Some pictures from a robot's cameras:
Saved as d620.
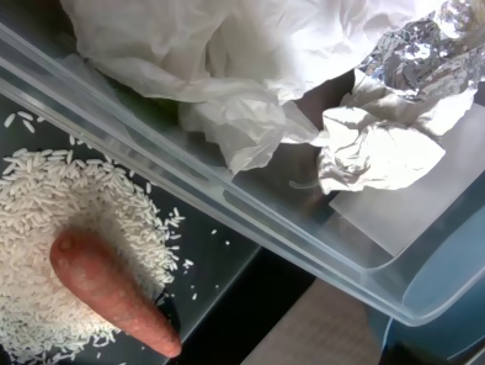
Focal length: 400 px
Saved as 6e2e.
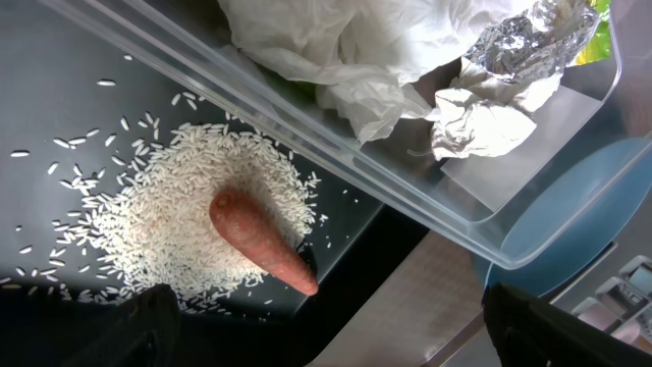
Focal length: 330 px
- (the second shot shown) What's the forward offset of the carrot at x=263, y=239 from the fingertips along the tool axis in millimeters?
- 88 millimetres
